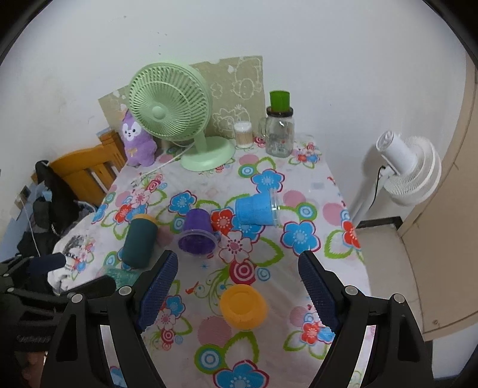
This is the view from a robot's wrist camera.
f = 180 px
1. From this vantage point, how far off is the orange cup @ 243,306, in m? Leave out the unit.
0.21
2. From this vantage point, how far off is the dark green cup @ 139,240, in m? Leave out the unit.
0.33
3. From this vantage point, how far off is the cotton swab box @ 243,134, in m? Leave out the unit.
0.53
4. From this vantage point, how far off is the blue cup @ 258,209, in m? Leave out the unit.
0.33
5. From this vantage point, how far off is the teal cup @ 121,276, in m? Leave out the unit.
0.27
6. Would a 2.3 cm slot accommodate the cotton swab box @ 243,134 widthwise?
no
